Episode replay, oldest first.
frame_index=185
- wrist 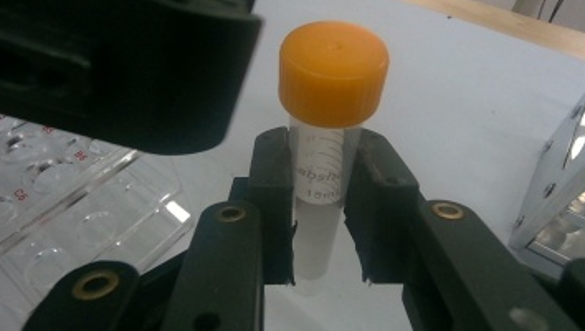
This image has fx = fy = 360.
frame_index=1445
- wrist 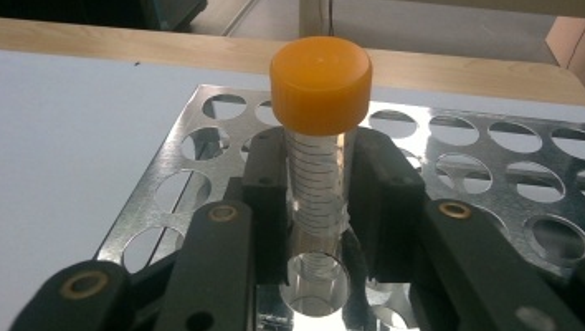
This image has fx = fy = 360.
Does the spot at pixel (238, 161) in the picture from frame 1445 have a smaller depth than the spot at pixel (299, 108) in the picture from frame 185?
No.

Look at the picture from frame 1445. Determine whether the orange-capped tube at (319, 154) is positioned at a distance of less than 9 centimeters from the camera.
Yes.

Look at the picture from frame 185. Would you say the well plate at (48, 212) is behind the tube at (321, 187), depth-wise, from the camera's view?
Yes.

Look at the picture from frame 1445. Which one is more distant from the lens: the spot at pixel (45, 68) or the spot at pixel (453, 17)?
spot at pixel (453, 17)

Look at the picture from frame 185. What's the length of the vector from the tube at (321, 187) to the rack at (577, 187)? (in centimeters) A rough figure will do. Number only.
14

